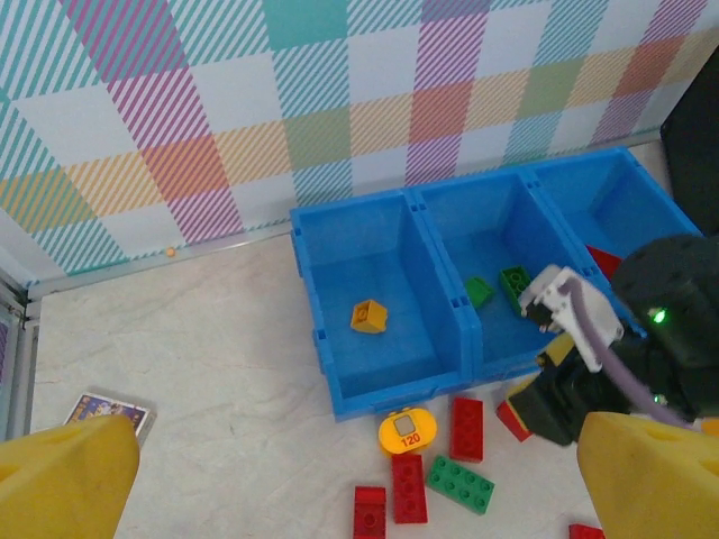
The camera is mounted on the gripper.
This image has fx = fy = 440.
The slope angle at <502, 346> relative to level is 0°.
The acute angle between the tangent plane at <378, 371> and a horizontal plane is 1°.
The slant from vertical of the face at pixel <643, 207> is 2°.
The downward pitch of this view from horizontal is 56°.
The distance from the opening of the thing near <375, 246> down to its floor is 11.1 cm.
